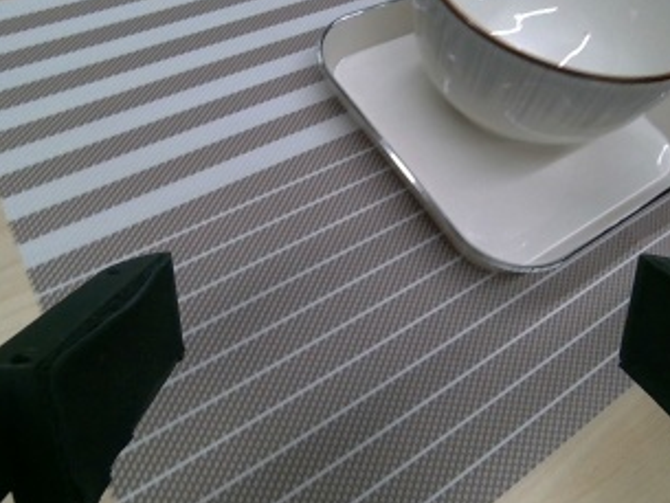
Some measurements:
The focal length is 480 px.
[request] Quick check: how far is pixel (633,473) from pixel (337,106) in m?
[reply] The vector from pixel (633,473) to pixel (337,106) has a length of 0.191 m.
[request] Quick check: how far is pixel (242,143) from pixel (168,332) in m?
[reply] The vector from pixel (242,143) to pixel (168,332) has a length of 0.139 m.
[request] Quick check: how far is pixel (471,207) from pixel (165,273) in m?
[reply] The vector from pixel (471,207) to pixel (165,273) has a length of 0.148 m.
[request] Find which of pixel (337,106) and pixel (168,332) lies farther from the camera.
[reply] Of pixel (337,106) and pixel (168,332), the more remote from the camera is pixel (337,106).
[request] For this image, determine the depth of pixel (471,207). Answer in m.
[reply] The distance between the lens and pixel (471,207) is 0.204 m.
[request] what is distance of pixel (236,161) to the camera
Answer in m.
[reply] Pixel (236,161) has a depth from the camera of 0.208 m.
[request] which is deeper pixel (165,273) or pixel (242,143)
[reply] In terms of distance to the camera, between pixel (165,273) and pixel (242,143) the larger belongs to pixel (242,143).
[request] For this image, determine the depth of pixel (633,473). Answer in m.
[reply] Along the camera's viewing axis, pixel (633,473) is 0.161 m out.
